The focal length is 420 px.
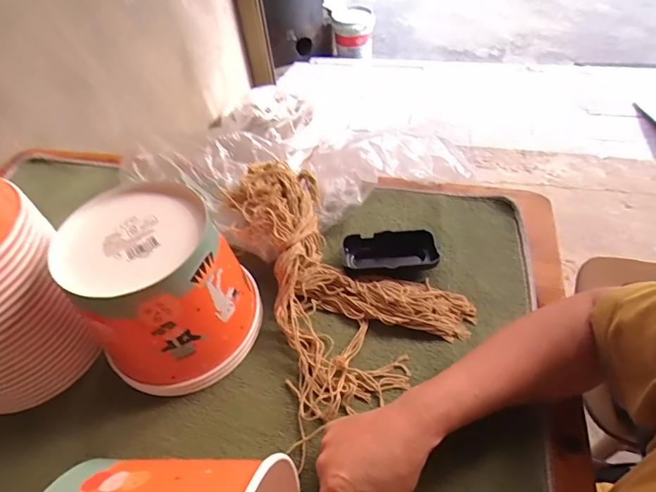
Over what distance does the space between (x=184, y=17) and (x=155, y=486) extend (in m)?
1.247

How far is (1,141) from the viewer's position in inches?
28.66

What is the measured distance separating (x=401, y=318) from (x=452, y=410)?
12.2cm

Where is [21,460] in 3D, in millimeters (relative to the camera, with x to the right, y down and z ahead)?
(-290, 203, 396)

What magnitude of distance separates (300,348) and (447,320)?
15.6 cm

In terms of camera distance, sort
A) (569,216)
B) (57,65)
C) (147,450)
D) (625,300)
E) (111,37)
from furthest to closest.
(569,216) > (111,37) > (57,65) > (147,450) > (625,300)

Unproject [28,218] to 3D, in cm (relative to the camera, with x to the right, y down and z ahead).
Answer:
(-26.4, -2.4, 37.0)

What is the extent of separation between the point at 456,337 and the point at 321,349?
141mm

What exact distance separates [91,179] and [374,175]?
0.443 metres

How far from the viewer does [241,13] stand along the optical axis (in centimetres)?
147.4

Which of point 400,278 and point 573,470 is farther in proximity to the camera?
point 400,278

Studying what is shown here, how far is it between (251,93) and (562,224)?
3.581 feet

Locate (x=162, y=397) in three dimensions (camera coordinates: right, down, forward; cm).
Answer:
(-16.3, 15.0, 41.4)

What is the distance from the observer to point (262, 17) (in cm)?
143.6

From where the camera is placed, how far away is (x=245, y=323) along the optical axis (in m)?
0.425

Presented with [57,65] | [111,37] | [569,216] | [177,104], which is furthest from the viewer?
[569,216]

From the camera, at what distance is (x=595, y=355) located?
14.19 inches

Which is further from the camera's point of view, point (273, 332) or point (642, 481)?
point (273, 332)

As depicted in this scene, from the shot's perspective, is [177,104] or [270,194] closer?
[270,194]

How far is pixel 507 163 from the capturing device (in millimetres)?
1646

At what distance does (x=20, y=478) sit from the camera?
0.384 meters

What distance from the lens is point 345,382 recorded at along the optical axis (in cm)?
40.6

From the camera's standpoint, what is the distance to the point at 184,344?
371mm
